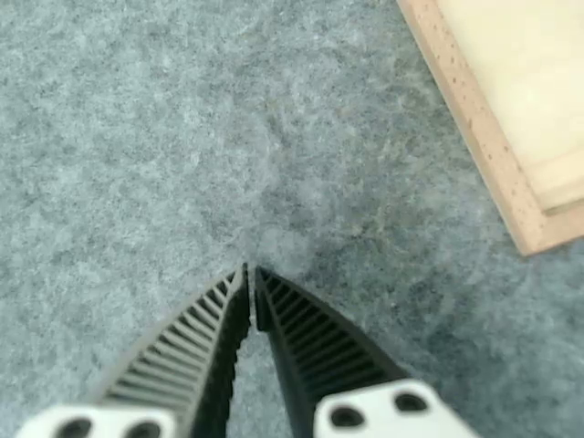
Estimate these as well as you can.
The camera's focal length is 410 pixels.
In this image, the depth of the point at <27, 78> is roughly 16.1 cm.
Measured from the camera, the point at <222, 255> is 14.0 cm away.
From the viewpoint of this photo, the point at <398, 263> is 13.4 cm away.
Along the camera's viewing axis, the point at <24, 213> is 15.0 cm out.
Given the point at <377, 404> and the point at <74, 224>, the farther one from the lens is the point at <74, 224>.
From where the picture was taken, the point at <397, 160> is about 14.0 cm away.
In the real scene, the point at <24, 213> and the point at <377, 404> are separated by 13.9 cm, point to point.
The vector from the point at <398, 263> to the point at <222, 255> has a length of 5.8 cm.
